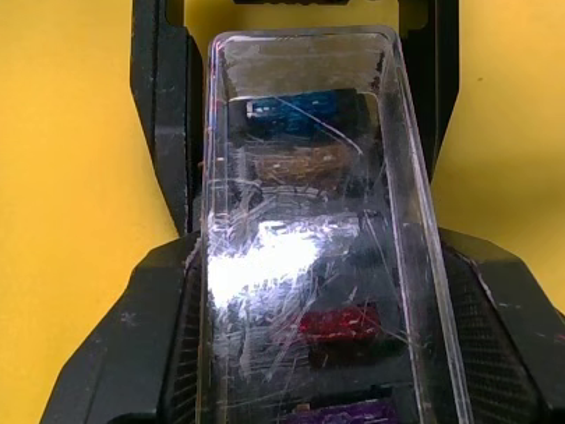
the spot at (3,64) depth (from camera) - 15 cm
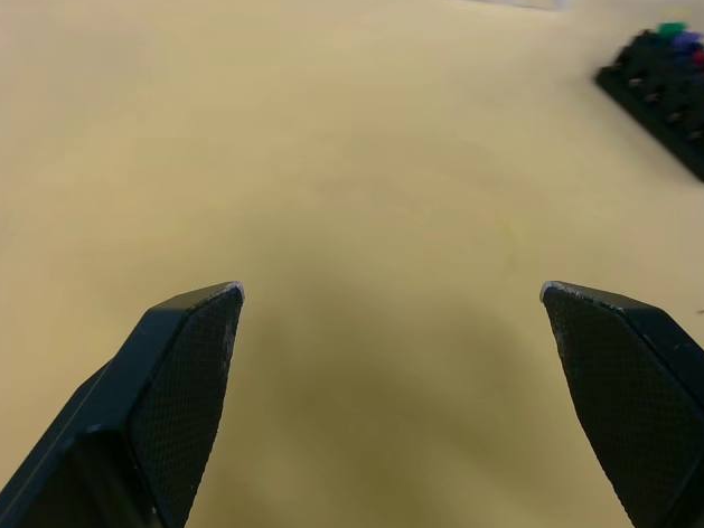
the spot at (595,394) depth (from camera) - 8 cm
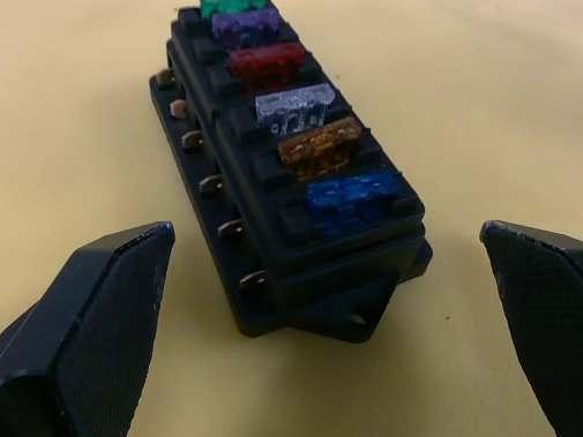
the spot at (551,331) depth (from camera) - 8 cm
